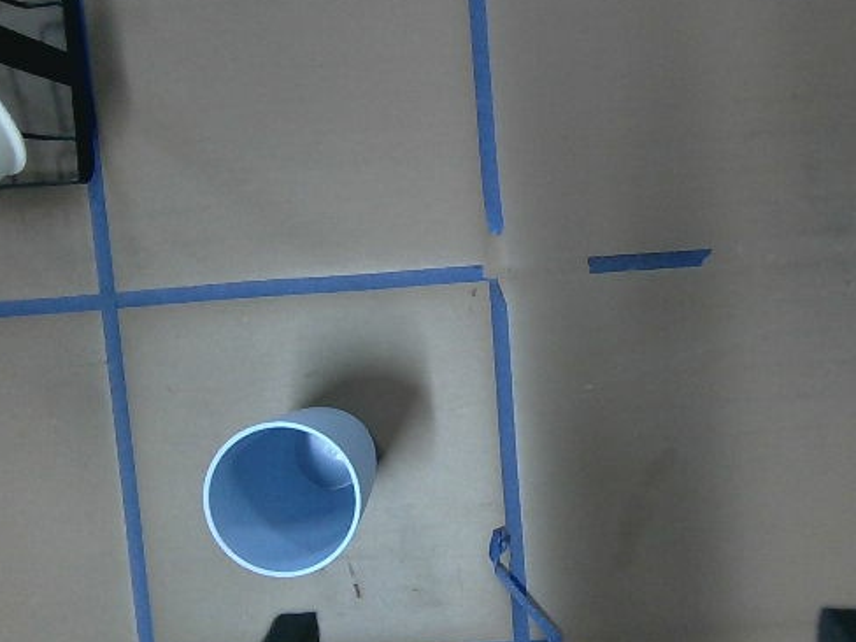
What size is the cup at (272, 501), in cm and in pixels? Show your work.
Actual span ≈ 8.7 cm
Endpoints: (209, 524), (373, 467)
Span in pixels = √((373 − 209)² + (524 − 467)²) = 174 px
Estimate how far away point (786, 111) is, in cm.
47.7
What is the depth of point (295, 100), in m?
0.483
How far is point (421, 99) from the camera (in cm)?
48.1
